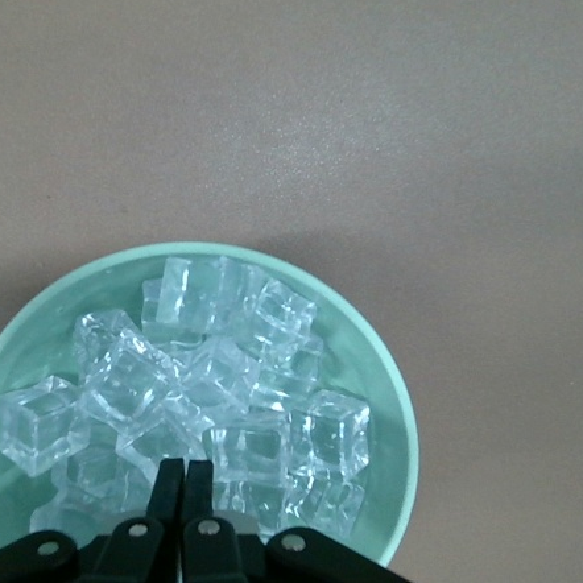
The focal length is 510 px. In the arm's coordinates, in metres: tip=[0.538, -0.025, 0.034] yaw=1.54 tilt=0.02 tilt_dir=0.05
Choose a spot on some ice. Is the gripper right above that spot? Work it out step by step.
Ice: pixel (194, 396)
Where the gripper would land: (192, 437)
Gap right in the picture ≈ 0.002 m
Gap up in the picture ≈ 0.029 m
Picture right, in the arm's axes = (cos(yaw), sin(yaw)) = (cos(1.54), sin(1.54)) = (0.031, 1.000)
Picture up, in the arm's axes = (-sin(yaw), cos(yaw)) = (-1.000, 0.031)
Move = gap right · picture right + gap up · picture up = 0.002 · (0.031, 1.000) + 0.029 · (-1.000, 0.031) = (-0.029, 0.003) m
New position = tip + move = (0.538, -0.025) + (-0.029, 0.003) = (0.509, -0.022) m
Length of the move = √((-0.029)² + 0.003²) = 0.029 m
Lined up (within 0.02 m)? 0.029 ≥ 0.02, so no
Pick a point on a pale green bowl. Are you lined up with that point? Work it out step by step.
Pale green bowl: pixel (383, 367)
Where the gripper would land: (192, 437)
Gap right in the picture ≈ 0.061 m
Gap up in the picture ≈ 0.041 m
Picture right, in the arm's axes = (cos(yaw), sin(yaw)) = (cos(1.54), sin(1.54)) = (0.031, 1.000)
Picture up, in the arm's axes = (-sin(yaw), cos(yaw)) = (-1.000, 0.031)
Move = gap right · picture right + gap up · picture up = 0.061 · (0.031, 1.000) + 0.041 · (-1.000, 0.031) = (-0.039, 0.062) m
New position = tip + move = (0.538, -0.025) + (-0.039, 0.062) = (0.499, 0.037) m
Length of the move = √((-0.039)² + 0.062²) = 0.073 m
Lined up (within 0.02 m)? 0.073 ≥ 0.02, so no
